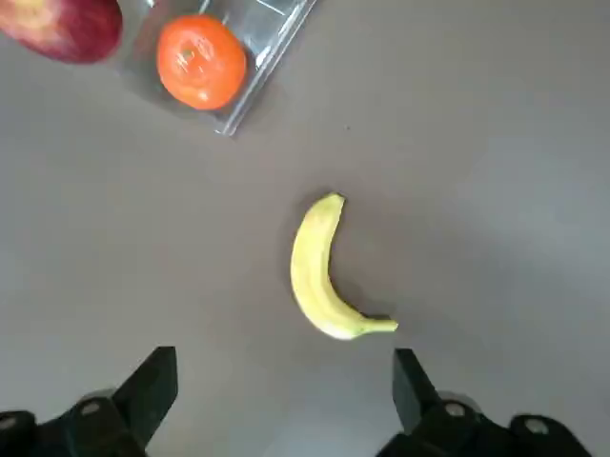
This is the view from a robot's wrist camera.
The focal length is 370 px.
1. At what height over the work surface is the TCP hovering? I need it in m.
~0.266 m.
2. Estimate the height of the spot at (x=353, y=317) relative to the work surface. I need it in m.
~0.018 m.
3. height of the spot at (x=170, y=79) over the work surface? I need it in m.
~0.078 m.
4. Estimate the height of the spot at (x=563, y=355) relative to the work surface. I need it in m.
~0.000 m.
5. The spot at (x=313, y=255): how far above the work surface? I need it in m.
~0.026 m.
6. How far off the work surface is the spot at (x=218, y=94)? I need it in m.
~0.069 m.
